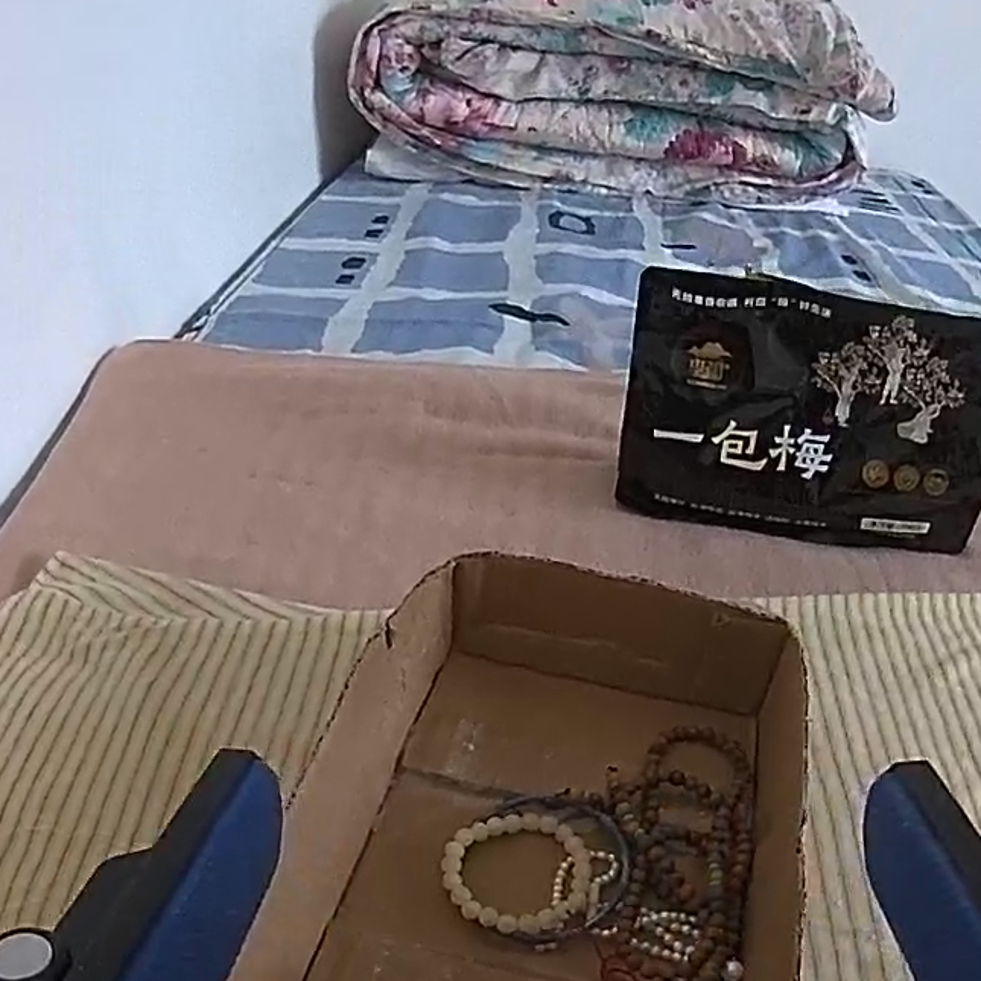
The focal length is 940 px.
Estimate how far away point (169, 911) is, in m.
0.085
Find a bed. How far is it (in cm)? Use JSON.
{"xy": [288, 463], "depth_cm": 59.0}
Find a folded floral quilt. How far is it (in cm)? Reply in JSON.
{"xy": [622, 75], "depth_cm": 114.7}
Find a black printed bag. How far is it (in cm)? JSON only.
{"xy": [812, 432], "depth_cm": 55.3}
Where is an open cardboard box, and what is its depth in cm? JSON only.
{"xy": [774, 660], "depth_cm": 41.2}
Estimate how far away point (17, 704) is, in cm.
39.0
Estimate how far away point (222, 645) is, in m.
0.442
